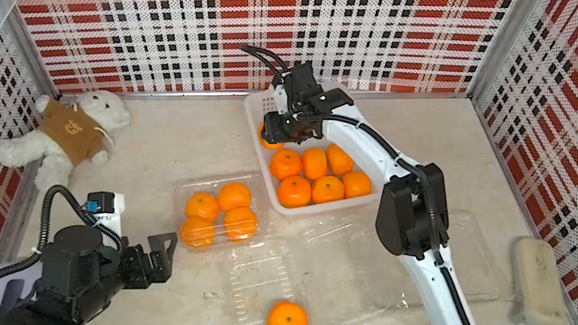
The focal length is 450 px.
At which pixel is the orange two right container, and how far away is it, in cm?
(294, 191), 97.5 cm
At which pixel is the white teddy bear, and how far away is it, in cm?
(67, 133), 105.2 cm
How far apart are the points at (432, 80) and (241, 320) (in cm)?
83.3
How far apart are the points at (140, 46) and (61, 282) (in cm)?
77.3
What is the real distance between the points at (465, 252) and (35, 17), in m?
1.117
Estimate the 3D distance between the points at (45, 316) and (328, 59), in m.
0.936
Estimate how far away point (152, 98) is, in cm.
128.9
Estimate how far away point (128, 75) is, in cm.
124.3
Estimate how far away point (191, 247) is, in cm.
90.0
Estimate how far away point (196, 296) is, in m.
0.885
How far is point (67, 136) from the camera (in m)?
1.050
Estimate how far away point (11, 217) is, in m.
1.051
